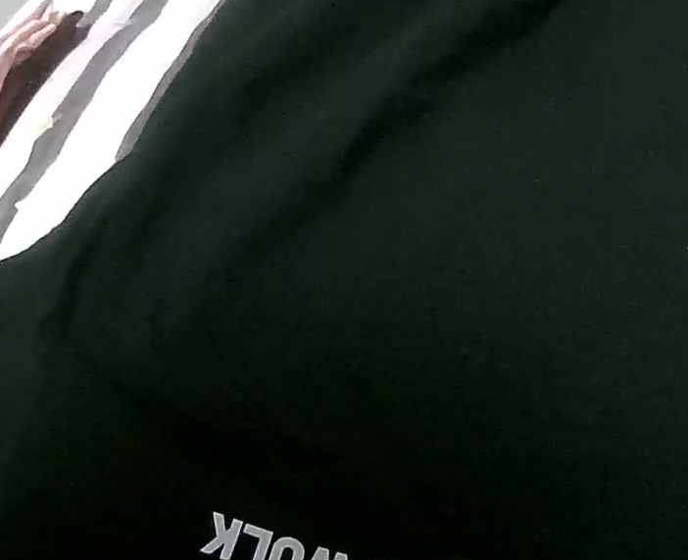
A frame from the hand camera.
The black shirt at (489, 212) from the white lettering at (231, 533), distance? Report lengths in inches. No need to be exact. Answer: 4 in
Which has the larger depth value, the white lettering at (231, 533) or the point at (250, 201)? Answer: The point at (250, 201)
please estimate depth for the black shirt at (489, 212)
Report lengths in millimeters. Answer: 137 mm
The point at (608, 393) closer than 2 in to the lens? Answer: No
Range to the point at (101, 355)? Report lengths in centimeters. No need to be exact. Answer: 15 cm
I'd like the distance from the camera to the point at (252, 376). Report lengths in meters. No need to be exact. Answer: 0.13 m
